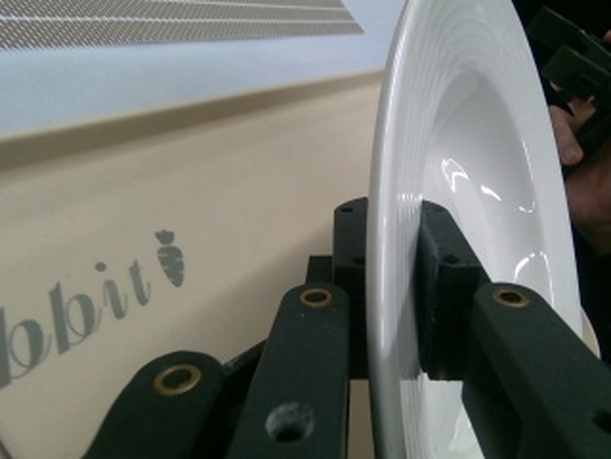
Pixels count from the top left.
Which one is closer up, pixel (83, 381) or pixel (325, 27)? -> Pixel (83, 381)
Where along the depth axis is pixel (602, 305), counting from the camera? No need to be exact. Spell it out. -> Thirty-eight centimetres
Tell me how much more distant pixel (136, 341) is than pixel (329, 299). No need to be exact. Spell it out. -> Five centimetres
Estimate how far from the lens pixel (83, 364) is. No need to be exact. Spell it out. -> Eleven centimetres
How far does pixel (81, 435) lie from the point of view of this shot? No need to be exact. Spell it out. -> Eleven centimetres
Q: distance between pixel (329, 299) and pixel (81, 435)? No need to be exact. Spell it out. -> Eight centimetres
